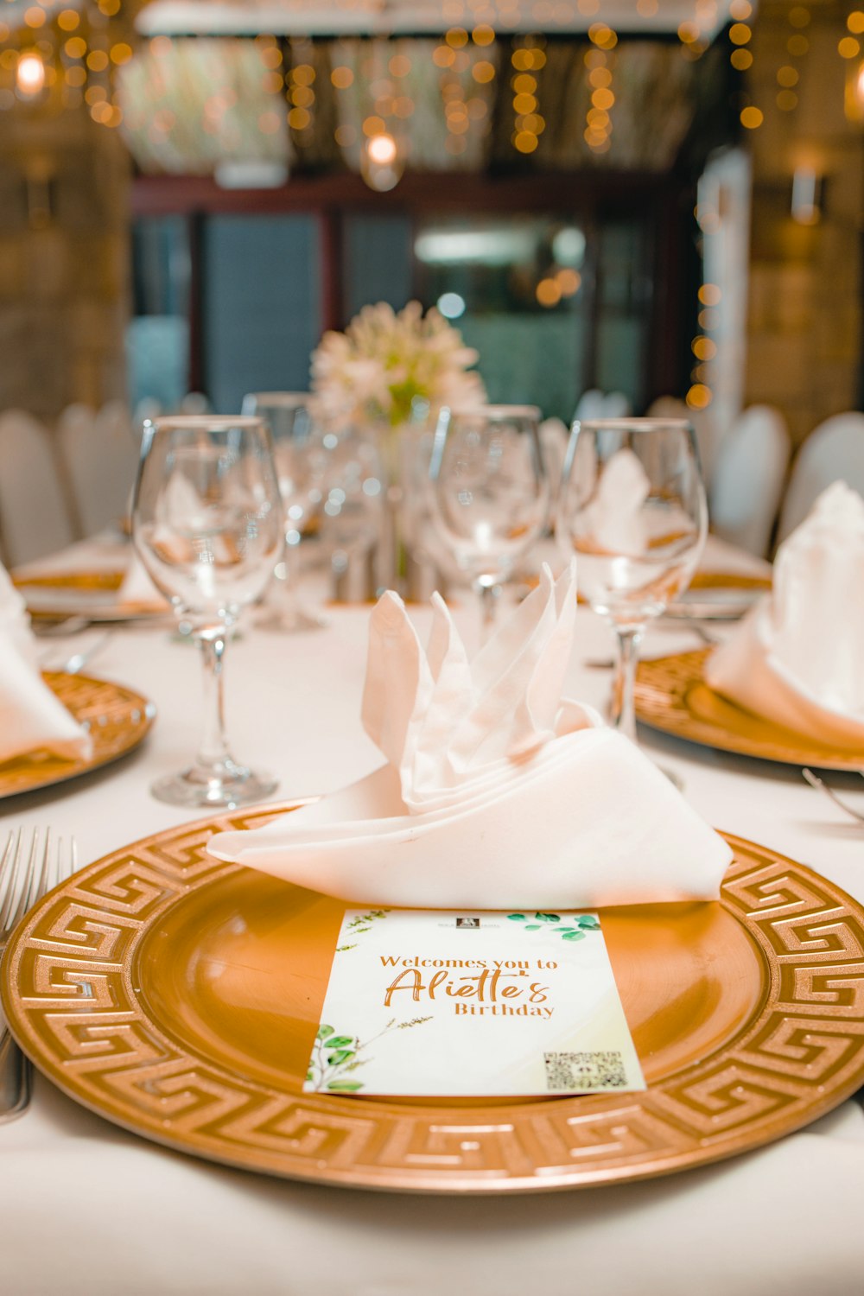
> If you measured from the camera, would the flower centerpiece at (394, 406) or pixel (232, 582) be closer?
Pixel (232, 582).
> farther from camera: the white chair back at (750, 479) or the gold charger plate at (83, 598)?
The white chair back.
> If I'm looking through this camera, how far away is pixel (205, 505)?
122.2 cm.
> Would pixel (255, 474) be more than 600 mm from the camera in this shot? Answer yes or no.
Yes.
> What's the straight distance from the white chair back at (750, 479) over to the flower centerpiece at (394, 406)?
147.1 cm.
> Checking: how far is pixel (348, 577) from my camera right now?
197.4 cm.
